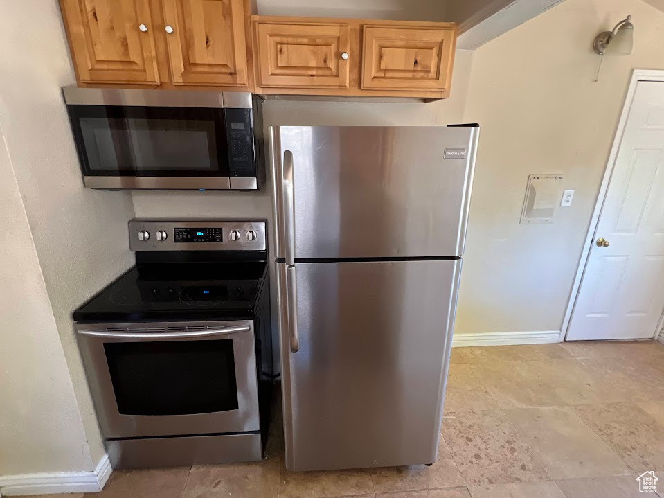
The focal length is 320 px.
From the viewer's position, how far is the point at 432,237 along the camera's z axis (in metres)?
1.27

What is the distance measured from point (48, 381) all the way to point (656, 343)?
4203 mm

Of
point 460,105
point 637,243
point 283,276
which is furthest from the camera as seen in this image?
point 637,243

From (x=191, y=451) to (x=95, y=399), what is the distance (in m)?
0.52

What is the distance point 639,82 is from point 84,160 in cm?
332

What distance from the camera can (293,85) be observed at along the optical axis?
150cm

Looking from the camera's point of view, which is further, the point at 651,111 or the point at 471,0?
the point at 651,111

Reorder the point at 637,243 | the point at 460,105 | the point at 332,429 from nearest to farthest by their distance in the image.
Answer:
the point at 332,429
the point at 460,105
the point at 637,243

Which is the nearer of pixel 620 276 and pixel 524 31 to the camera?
pixel 524 31

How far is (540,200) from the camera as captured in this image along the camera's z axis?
233 cm

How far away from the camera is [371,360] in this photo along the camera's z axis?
1404mm

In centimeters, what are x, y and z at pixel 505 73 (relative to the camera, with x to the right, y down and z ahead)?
(112, -113, 207)

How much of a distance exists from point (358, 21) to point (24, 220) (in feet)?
5.12

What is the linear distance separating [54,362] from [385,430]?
57.6 inches

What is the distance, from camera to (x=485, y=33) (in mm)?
1603

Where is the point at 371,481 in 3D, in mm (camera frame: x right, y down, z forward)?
(197, 1155, 1600)

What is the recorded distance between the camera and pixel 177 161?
150cm

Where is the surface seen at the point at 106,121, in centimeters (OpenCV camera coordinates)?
(-99, -56, 141)

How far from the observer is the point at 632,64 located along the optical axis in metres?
2.12

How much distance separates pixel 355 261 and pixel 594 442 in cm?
183

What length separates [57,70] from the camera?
1320mm

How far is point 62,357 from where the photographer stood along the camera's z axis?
4.33ft

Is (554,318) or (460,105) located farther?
(554,318)
